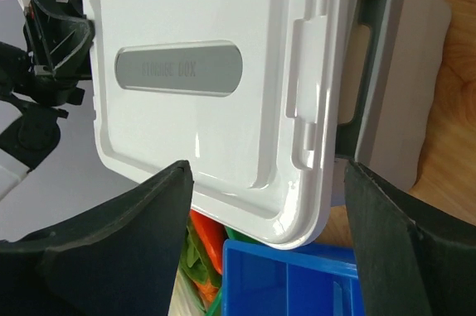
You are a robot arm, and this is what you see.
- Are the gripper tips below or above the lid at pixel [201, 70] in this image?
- Below
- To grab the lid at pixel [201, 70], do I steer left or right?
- Left
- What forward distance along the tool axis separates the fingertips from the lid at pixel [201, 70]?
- About 11.5 centimetres
